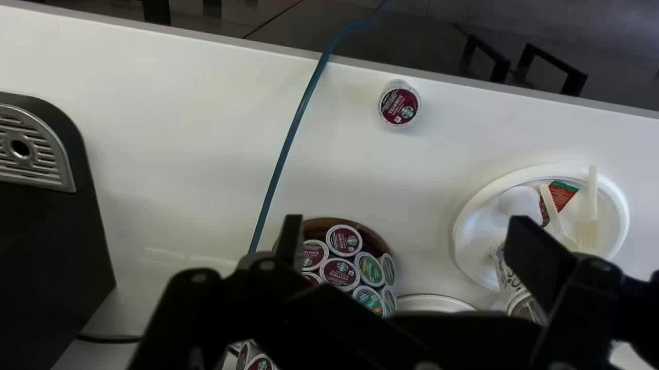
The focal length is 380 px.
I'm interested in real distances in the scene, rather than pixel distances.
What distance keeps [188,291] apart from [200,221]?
0.46 meters

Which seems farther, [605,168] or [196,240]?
[196,240]

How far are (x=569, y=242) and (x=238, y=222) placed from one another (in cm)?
43.2

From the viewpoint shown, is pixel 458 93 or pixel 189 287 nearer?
pixel 189 287

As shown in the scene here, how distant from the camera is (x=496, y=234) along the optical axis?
0.50 meters

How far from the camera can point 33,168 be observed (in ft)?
1.50

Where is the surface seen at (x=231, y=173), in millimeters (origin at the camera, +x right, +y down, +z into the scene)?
(-131, -16, 491)

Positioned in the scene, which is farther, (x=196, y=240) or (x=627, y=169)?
(x=196, y=240)

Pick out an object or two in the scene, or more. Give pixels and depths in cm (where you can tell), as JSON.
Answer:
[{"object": "cord", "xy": [288, 144]}, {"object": "loose pod", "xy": [400, 106], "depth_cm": 41.8}]

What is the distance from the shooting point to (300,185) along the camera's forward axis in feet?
1.63

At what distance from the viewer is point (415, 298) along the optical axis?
57.2 centimetres

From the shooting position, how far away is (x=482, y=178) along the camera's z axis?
1.536ft

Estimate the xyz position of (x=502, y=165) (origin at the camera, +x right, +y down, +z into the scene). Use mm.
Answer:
(206, -25, 457)

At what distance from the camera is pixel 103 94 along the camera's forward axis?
1.473 feet

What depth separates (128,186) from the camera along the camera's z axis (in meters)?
0.52

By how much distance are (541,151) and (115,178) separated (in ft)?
1.79

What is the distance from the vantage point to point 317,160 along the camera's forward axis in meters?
0.47

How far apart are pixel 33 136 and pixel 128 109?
4.12 inches
